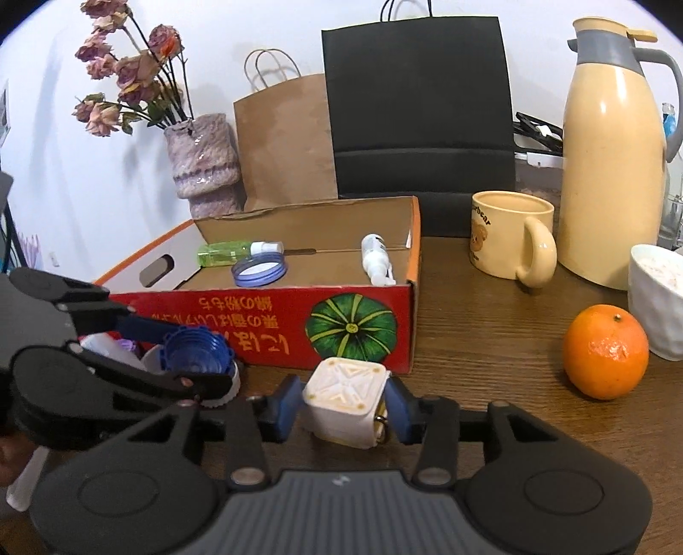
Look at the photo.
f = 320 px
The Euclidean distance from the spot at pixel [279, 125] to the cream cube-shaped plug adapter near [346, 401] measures 488 mm.
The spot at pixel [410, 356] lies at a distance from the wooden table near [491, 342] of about 76 mm.
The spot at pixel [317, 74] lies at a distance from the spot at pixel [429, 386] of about 477 mm.
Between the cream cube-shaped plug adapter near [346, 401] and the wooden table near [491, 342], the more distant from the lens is the wooden table.
